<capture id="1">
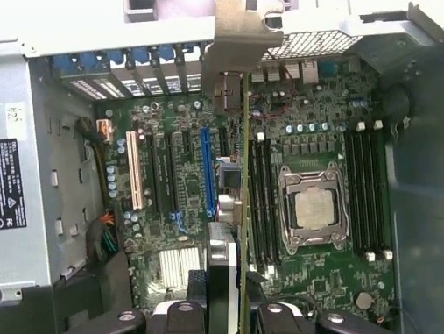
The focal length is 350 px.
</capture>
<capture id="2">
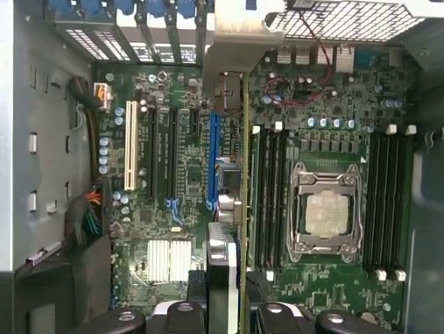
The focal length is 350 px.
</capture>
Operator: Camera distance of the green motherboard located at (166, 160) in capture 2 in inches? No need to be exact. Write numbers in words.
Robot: Fourteen inches
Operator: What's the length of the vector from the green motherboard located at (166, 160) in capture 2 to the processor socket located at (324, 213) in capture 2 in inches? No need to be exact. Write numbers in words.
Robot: Seven inches
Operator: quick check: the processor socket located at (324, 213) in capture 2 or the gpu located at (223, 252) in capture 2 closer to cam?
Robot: The gpu
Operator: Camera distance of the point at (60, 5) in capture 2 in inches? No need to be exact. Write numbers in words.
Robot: Nine inches
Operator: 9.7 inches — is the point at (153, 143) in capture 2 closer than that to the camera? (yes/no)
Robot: No
